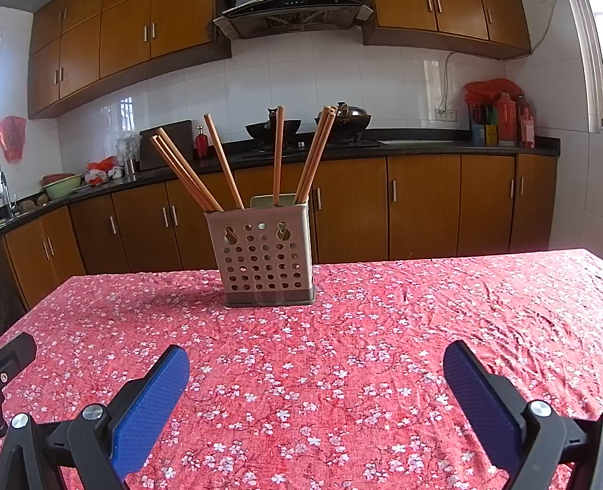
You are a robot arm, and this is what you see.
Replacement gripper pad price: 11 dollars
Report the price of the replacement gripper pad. 11 dollars
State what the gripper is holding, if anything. Nothing
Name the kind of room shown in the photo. A kitchen
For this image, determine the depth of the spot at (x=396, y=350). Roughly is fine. About 0.3 m from the camera.
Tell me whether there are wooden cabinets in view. Yes, there are wooden cabinets in view.
